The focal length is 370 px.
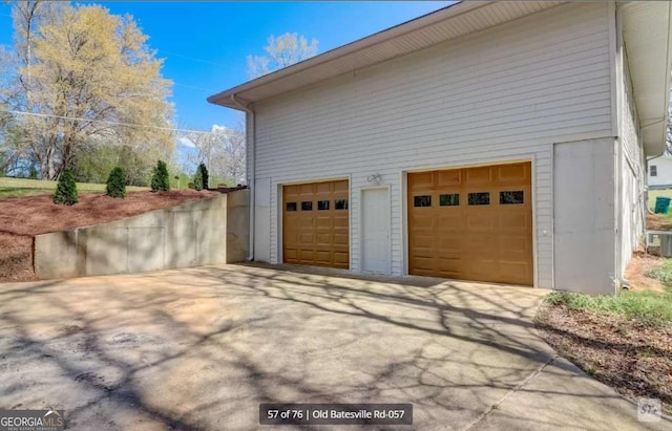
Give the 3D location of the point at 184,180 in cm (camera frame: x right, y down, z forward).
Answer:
(-787, -180, 1942)

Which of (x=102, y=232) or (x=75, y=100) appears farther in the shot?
(x=75, y=100)

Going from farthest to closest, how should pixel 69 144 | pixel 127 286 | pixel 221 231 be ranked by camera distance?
pixel 69 144 > pixel 221 231 > pixel 127 286

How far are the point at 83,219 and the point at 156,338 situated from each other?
5.67 m

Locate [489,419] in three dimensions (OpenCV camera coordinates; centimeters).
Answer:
(99, 132, 241)

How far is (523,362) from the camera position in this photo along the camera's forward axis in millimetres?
3363

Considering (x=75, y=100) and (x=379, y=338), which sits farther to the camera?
(x=75, y=100)

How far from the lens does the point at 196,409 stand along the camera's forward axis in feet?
8.38

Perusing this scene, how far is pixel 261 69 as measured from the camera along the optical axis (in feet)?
74.8

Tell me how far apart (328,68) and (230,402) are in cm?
764

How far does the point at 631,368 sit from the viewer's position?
3209 millimetres

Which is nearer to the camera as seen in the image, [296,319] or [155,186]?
[296,319]

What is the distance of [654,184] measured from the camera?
32125 mm

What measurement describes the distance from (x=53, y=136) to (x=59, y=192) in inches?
403

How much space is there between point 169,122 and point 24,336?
753 inches

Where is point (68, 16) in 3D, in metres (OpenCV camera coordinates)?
(-12.32, -9.20, 17.27)

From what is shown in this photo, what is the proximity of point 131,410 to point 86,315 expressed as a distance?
292 cm

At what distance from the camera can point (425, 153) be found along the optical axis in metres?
7.61

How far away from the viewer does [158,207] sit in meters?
9.38

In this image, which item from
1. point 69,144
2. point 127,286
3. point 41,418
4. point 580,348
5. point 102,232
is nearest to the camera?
point 41,418

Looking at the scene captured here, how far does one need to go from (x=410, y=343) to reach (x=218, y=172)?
20448mm

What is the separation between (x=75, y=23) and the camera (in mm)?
16984

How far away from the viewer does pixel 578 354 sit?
3525 mm
